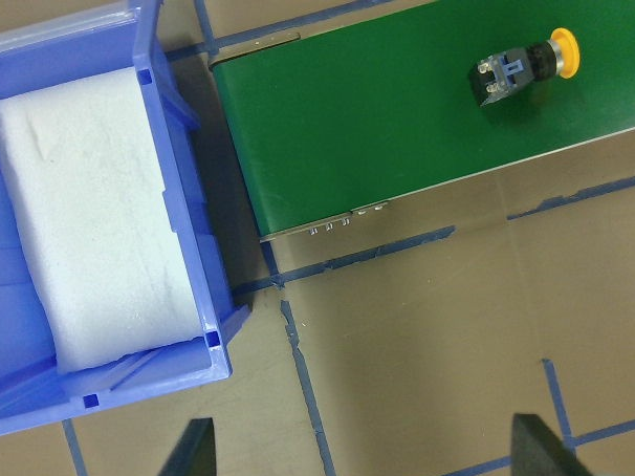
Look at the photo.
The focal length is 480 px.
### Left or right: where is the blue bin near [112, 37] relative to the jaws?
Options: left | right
left

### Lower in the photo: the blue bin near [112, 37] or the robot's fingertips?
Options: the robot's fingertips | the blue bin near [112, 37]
the robot's fingertips

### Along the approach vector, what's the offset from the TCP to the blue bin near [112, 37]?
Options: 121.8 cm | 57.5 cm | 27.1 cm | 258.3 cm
27.1 cm

